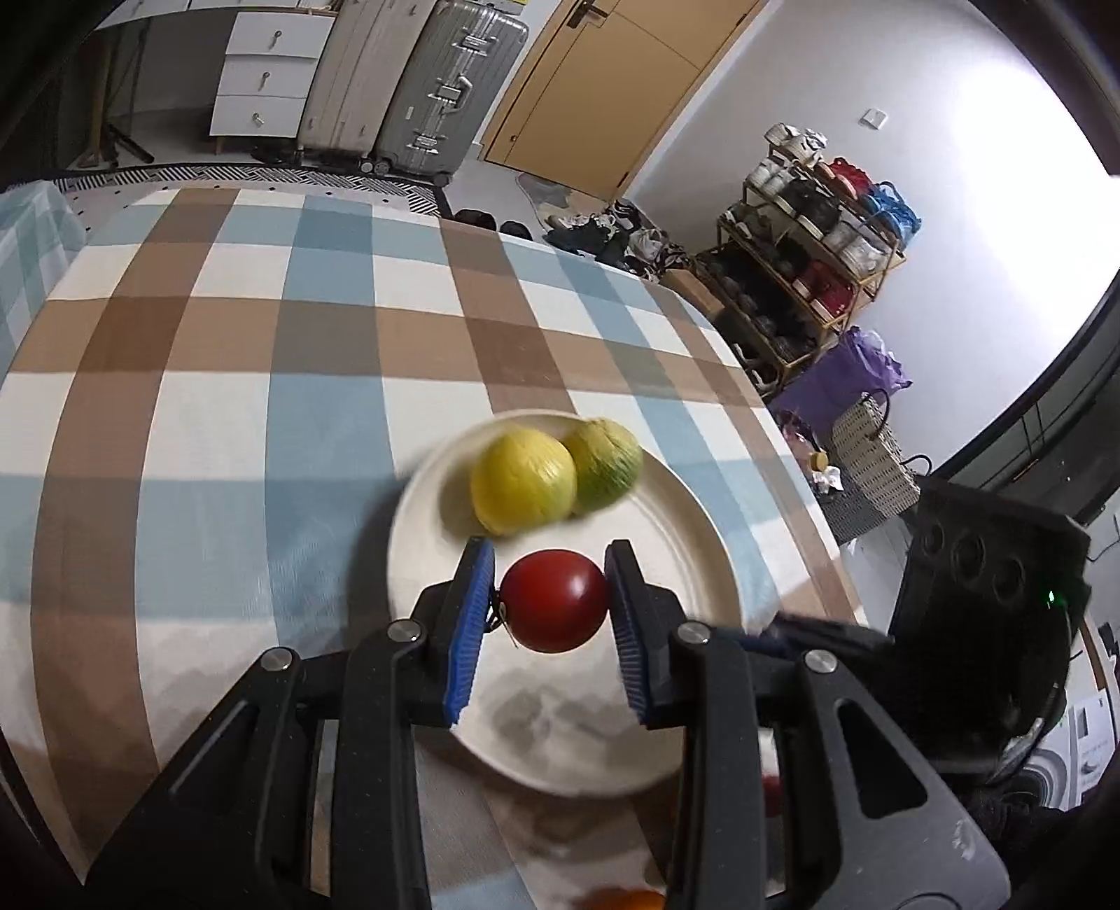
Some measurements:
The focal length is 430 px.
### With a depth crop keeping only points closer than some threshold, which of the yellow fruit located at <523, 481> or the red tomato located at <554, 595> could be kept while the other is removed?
the red tomato

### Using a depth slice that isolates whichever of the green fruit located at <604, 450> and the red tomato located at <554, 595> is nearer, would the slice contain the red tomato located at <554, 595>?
yes

